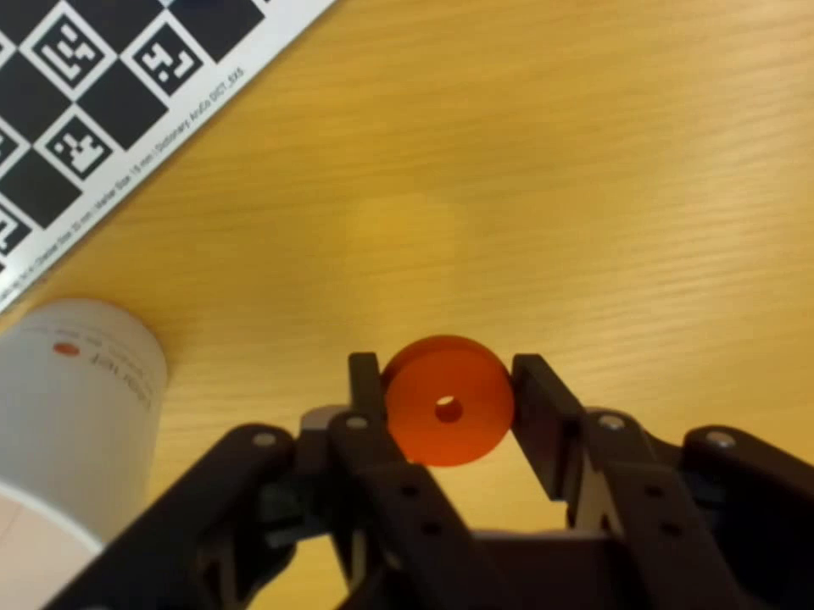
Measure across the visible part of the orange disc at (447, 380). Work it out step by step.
Real size ≈ 3.6 cm
Edge pixels: (441, 334), (458, 465)
Size in pixels = √((458 − 441)² + (465 − 334)²) = 132 px
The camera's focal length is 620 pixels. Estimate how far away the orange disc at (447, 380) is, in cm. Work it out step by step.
Distance = focal length × real size / size in pixels = 620 × 3.6 / 132 = 16.9 cm
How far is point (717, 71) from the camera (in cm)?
19.9
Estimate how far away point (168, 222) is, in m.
0.216
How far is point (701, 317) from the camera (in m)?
0.239
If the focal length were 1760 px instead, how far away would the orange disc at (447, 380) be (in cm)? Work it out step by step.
Distance = focal length × real size / size in pixels = 1760 × 3.6 / 132 = 48.0 cm
